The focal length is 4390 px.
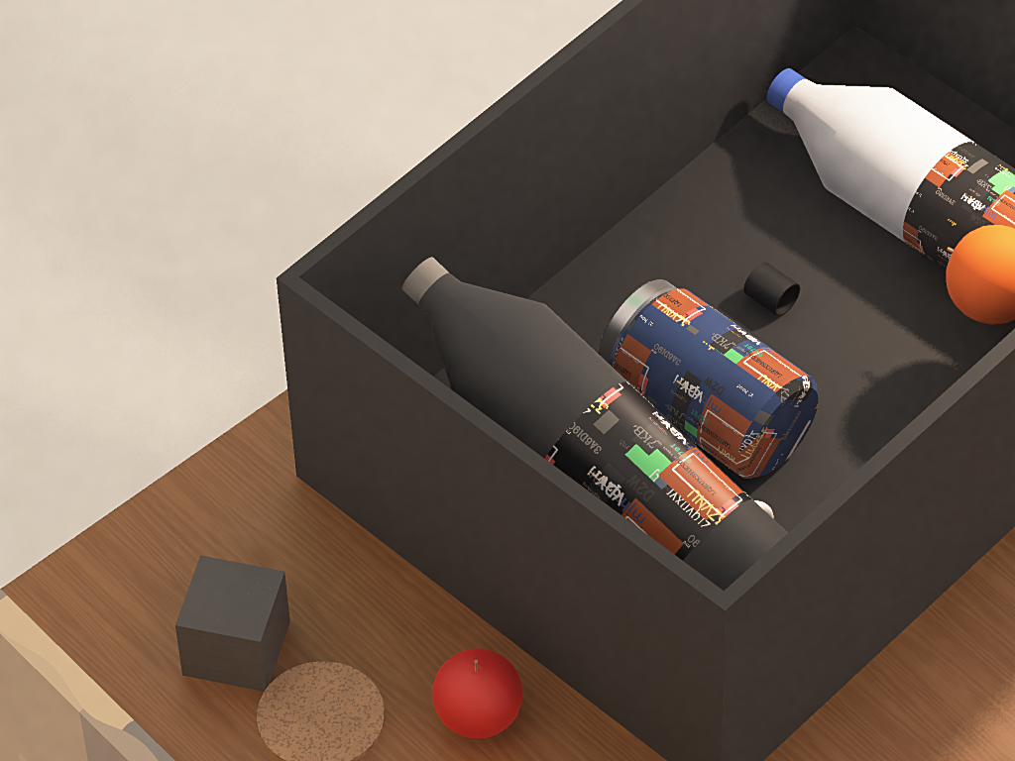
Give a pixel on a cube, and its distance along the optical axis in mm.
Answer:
(233, 623), 2947 mm

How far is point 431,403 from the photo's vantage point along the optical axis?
287.0cm

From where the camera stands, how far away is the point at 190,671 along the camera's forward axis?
298.7 cm

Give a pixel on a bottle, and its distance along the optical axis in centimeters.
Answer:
[898, 163], 315.2 centimeters

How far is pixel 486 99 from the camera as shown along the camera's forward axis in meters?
4.48

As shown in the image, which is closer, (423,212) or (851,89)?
(423,212)

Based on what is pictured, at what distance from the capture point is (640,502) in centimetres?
287.0

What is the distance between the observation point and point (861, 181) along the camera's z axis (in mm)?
3170

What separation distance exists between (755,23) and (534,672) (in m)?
0.54

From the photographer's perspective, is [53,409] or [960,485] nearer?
[960,485]

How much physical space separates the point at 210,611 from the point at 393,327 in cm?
25.1

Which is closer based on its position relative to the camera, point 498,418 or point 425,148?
point 498,418

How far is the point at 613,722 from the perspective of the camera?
2.96 metres

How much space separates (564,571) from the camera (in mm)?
2879

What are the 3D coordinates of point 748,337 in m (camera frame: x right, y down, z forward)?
(0.168, -0.030, 3.063)

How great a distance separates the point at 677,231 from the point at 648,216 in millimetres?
25

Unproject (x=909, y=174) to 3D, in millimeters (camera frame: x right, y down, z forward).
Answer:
(288, -147, 3147)

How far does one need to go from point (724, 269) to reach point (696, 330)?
153 millimetres

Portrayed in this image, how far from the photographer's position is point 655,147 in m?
3.21
